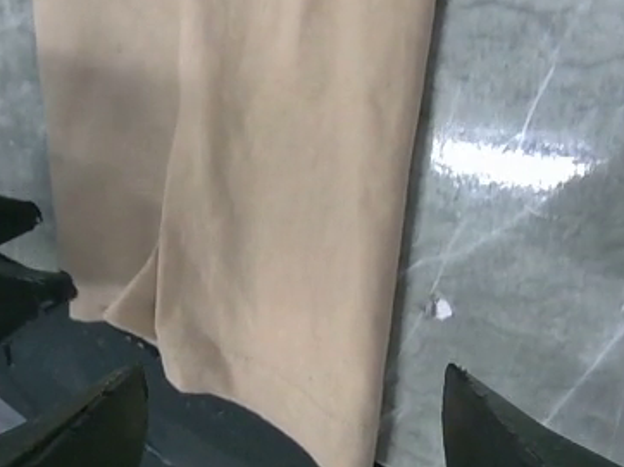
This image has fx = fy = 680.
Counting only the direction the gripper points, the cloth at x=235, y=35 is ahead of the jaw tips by 14.5 cm.
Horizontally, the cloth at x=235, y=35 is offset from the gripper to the left.
